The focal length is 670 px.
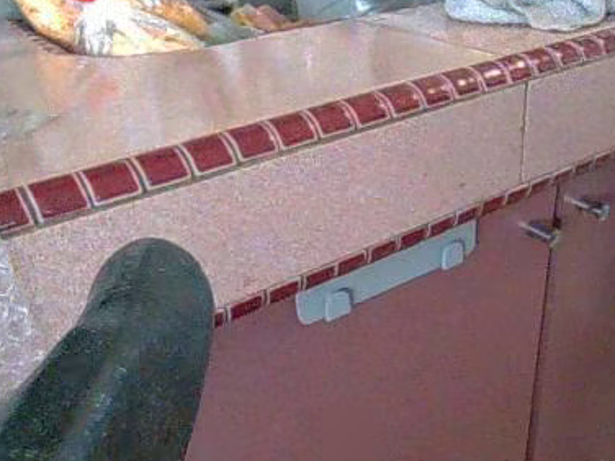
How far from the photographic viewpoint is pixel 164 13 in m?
0.511

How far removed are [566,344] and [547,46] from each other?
321 millimetres

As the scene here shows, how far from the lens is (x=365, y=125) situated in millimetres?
303

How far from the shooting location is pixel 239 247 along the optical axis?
0.961 feet

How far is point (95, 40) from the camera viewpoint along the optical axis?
1.504ft

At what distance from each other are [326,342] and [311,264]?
0.115 metres

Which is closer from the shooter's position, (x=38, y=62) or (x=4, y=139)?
(x=4, y=139)

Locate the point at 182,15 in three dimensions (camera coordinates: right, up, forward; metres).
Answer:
(-0.092, 0.160, 0.521)

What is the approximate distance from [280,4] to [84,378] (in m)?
0.753

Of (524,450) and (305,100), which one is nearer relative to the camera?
(305,100)

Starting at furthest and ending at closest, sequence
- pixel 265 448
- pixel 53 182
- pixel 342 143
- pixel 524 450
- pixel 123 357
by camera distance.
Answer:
pixel 524 450, pixel 265 448, pixel 342 143, pixel 53 182, pixel 123 357

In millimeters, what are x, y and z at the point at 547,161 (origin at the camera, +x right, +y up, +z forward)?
(142, 41, 384)

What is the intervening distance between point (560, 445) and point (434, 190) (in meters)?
0.466

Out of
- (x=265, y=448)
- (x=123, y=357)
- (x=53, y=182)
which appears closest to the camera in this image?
(x=123, y=357)

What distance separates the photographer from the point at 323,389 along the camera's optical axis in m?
0.435

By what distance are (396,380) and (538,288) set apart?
0.485 ft

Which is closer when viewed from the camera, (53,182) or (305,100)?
(53,182)

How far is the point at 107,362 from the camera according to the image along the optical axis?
72 mm

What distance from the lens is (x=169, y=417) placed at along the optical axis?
0.083m

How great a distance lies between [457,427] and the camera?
1.793ft

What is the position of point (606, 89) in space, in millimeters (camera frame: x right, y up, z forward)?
(179, 86, 388)

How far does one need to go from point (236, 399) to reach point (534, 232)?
0.825ft

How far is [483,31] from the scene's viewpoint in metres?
0.406
